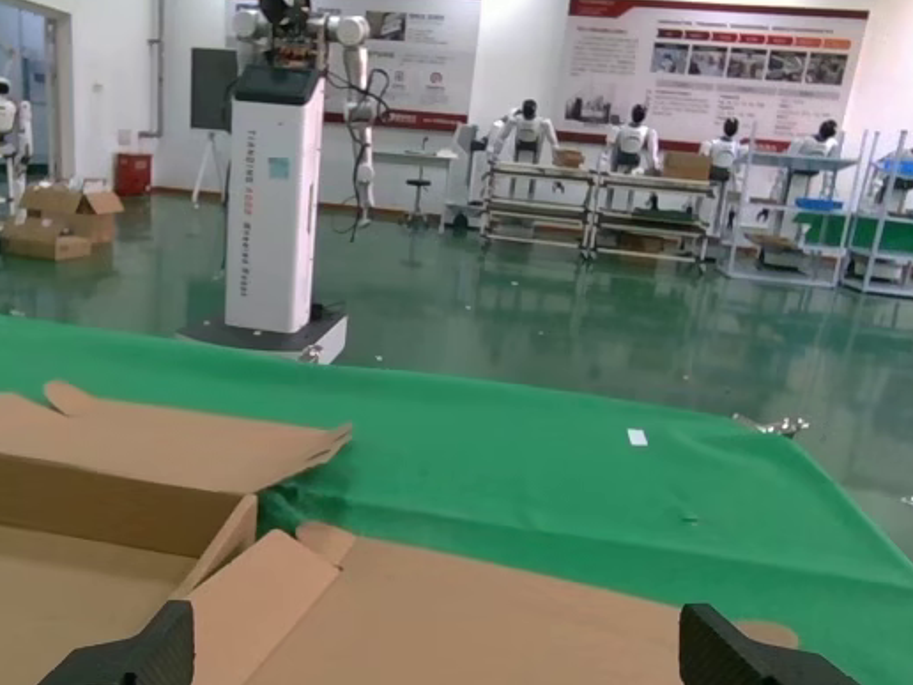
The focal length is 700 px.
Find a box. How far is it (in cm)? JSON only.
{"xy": [682, 167], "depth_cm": 600.4}
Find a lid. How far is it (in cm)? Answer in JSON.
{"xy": [193, 450], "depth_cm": 58.1}
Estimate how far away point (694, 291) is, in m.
5.246
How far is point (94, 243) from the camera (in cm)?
512.4
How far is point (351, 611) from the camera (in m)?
0.409
